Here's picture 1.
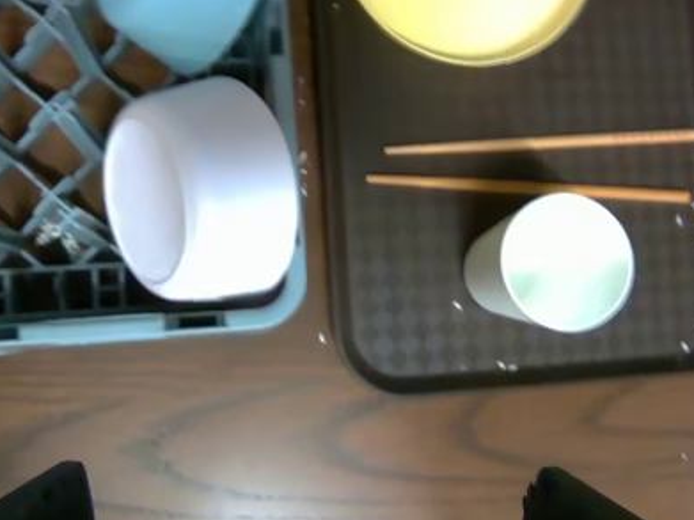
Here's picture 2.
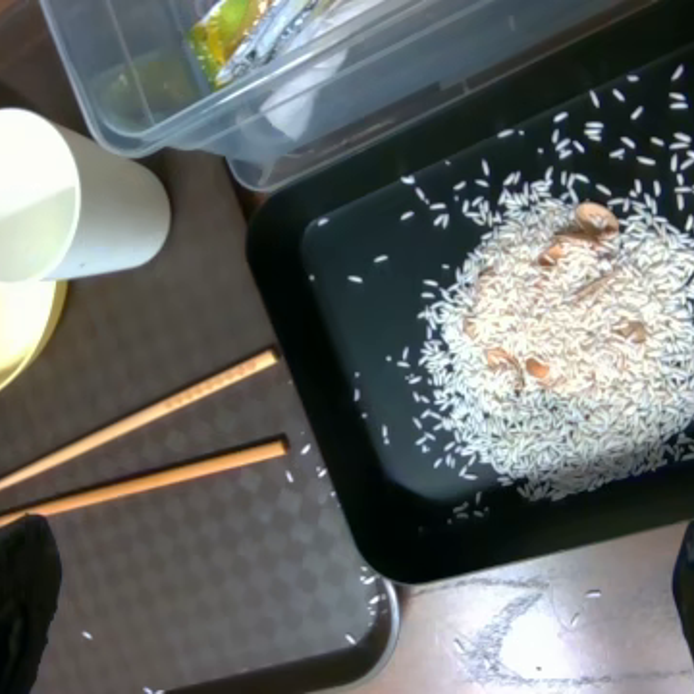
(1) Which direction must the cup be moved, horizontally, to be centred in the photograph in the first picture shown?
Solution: left
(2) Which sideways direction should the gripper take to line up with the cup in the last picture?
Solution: left
